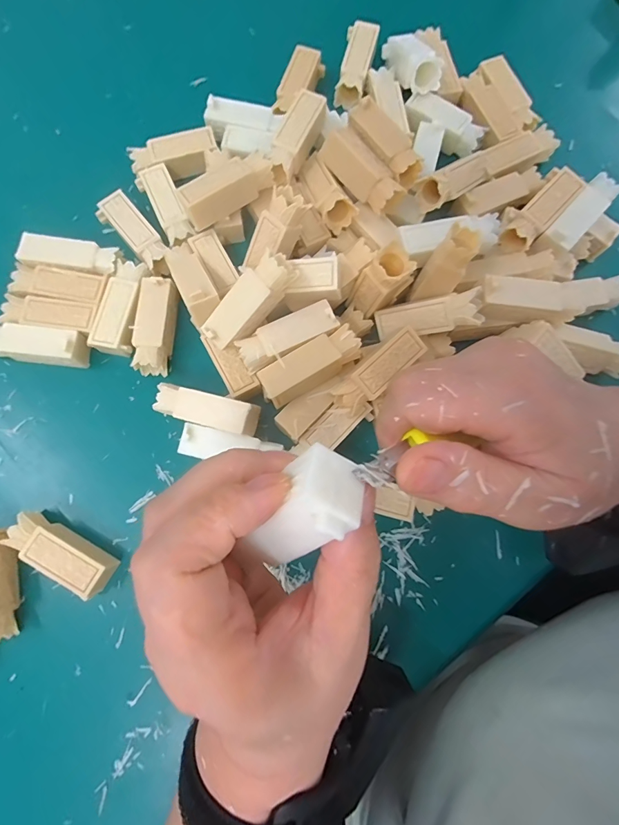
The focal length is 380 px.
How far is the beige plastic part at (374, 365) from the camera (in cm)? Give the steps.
Endpoints: (336, 407), (415, 332)
Actual size: about 6.4 cm
Apparent size = sqrt((415 - 336)^2 + (407 - 332)^2) = 109 px
Distance = focal length * actual size / apparent size = 380 * 6.4 / 109 = 22.3 cm
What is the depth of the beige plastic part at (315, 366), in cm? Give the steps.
Endpoints: (264, 395), (359, 339)
Actual size: about 6.6 cm
Apparent size = sqrt((359 - 264)^2 + (395 - 339)^2) = 110 px
Distance = focal length * actual size / apparent size = 380 * 6.6 / 110 = 22.8 cm
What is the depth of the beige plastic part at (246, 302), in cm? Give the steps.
Endpoints: (285, 259), (213, 345)
Actual size: about 6.4 cm
Apparent size = sqrt((285 - 213)^2 + (345 - 259)^2) = 112 px
Distance = focal length * actual size / apparent size = 380 * 6.4 / 112 = 21.7 cm
